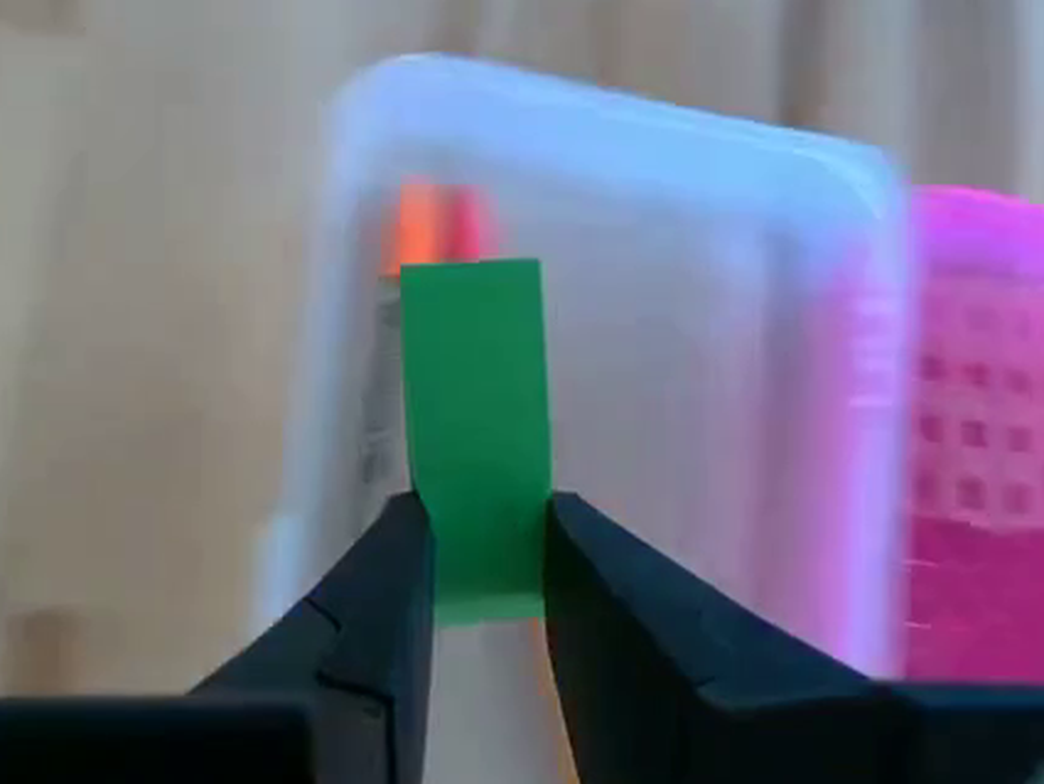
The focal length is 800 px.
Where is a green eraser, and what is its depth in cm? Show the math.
Location: (472, 428)
Endpoints: (470, 264), (488, 620)
Apparent size = sqrt((488 - 470)**2 + (620 - 264)**2) = 356 px
True size ~ 4.4 cm
Depth = focal length * true size / apparent size = 800 * 4.4 / 356 = 9.9 cm
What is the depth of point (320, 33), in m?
0.195
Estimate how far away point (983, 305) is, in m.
0.233
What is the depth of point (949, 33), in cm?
24.2
